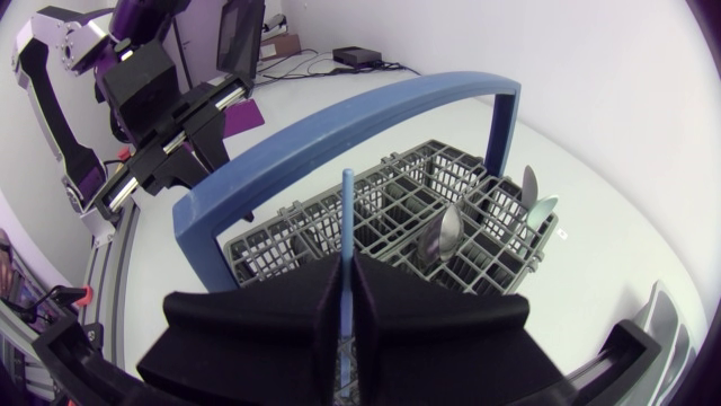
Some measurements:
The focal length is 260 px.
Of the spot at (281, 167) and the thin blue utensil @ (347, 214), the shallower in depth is the spot at (281, 167).
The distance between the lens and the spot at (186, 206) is 7 centimeters.
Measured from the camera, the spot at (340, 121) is 8 centimeters away.
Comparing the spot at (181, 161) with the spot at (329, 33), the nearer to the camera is the spot at (181, 161).
